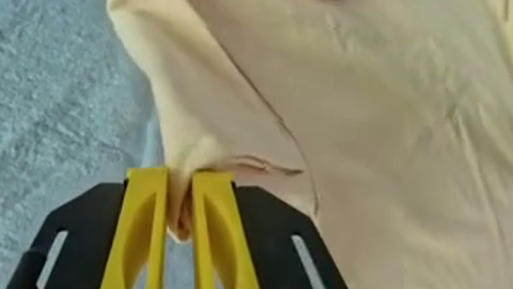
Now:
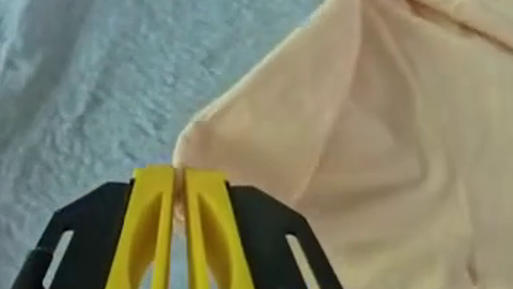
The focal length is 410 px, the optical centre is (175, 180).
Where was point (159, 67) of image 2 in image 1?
out of view
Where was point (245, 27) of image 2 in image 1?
[30, 3]
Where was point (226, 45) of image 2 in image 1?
[13, 23]
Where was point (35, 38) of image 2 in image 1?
out of view
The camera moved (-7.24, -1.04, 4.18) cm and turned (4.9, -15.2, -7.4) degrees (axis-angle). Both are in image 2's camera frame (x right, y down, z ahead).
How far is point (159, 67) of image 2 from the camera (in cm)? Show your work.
Same point in image 1: out of view, so can't triangulate
Depth by eye ≈ 30.5 cm
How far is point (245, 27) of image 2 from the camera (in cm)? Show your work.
Same point in image 1: (30, 3)
Lens distortion: too large to triangulate
Depth by eye ≈ 31.4 cm
